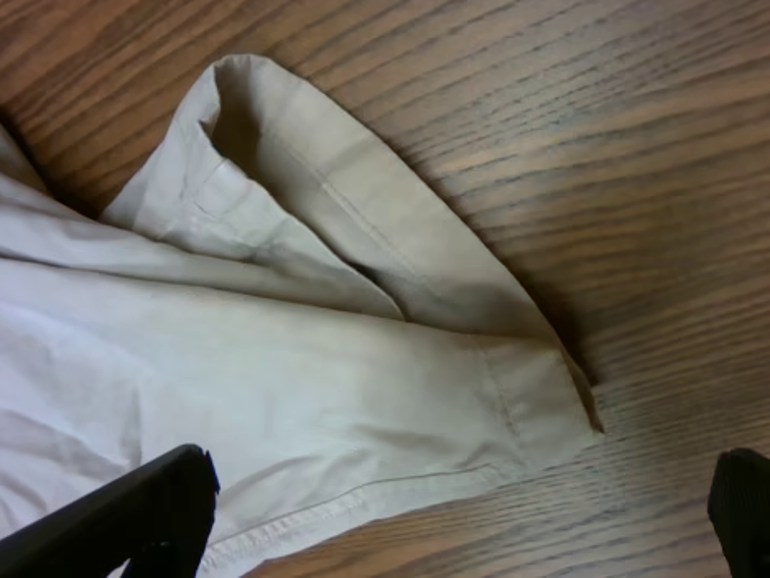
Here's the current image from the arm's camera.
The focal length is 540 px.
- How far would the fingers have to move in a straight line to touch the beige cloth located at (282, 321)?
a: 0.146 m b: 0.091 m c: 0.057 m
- a
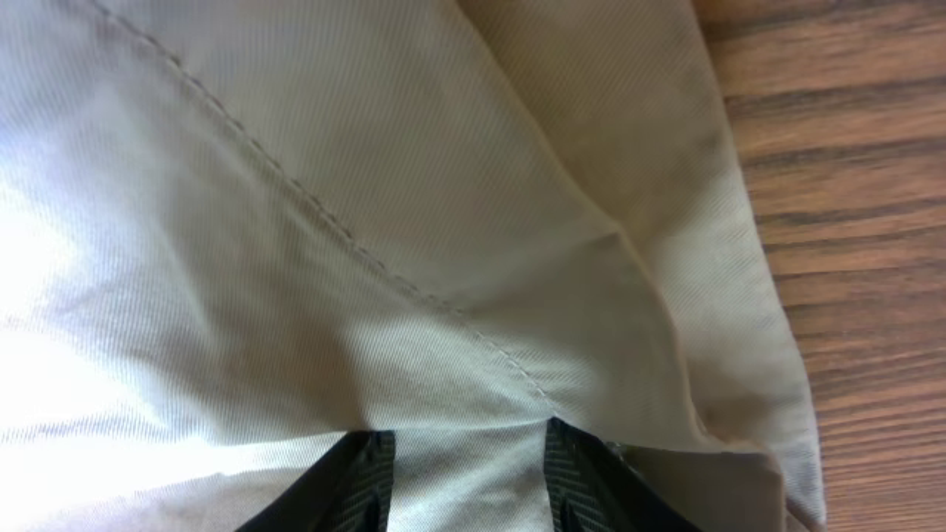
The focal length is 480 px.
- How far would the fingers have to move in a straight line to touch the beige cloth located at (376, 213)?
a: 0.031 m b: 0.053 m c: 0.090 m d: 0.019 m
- b
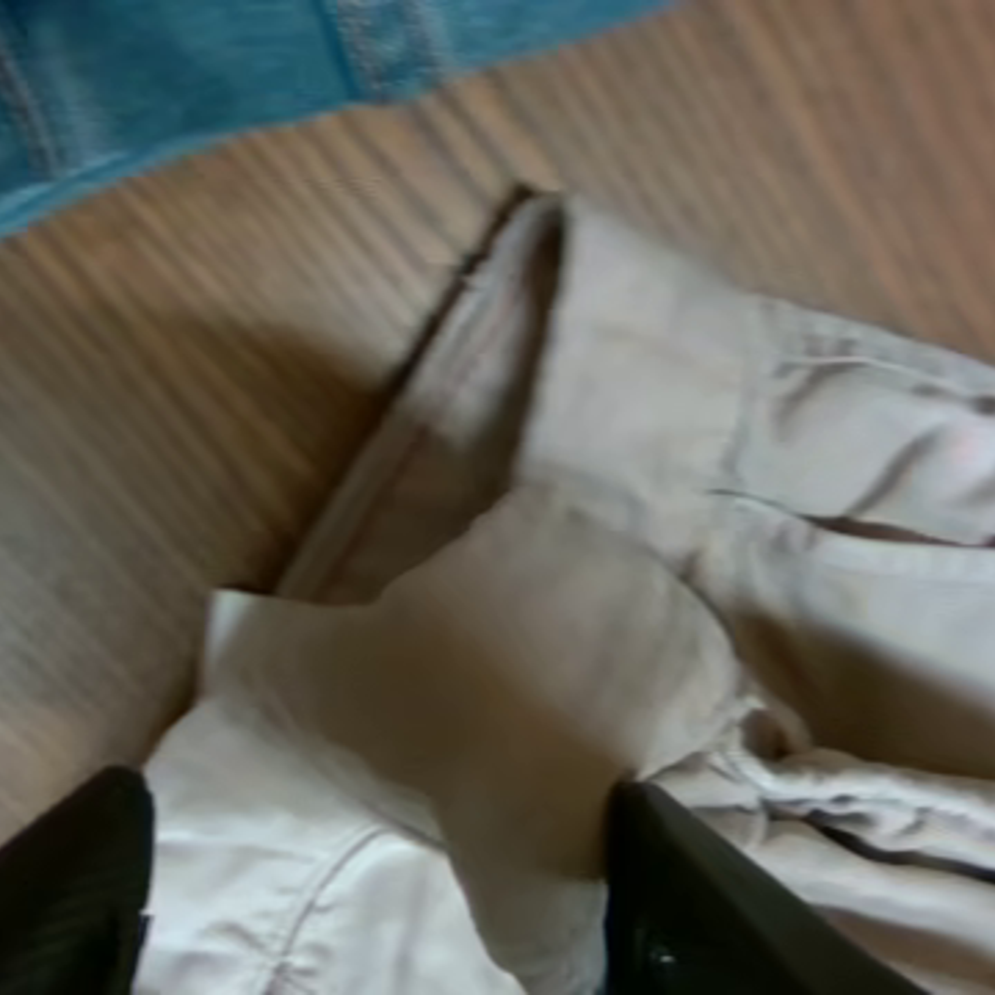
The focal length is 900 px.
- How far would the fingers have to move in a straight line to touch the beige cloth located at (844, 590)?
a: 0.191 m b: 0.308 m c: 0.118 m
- c
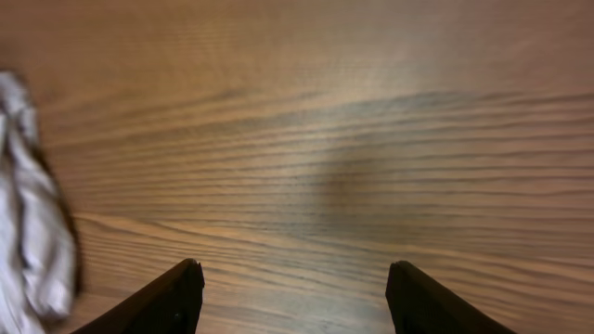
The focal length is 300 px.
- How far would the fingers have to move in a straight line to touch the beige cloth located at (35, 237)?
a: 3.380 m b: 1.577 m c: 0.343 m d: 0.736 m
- c
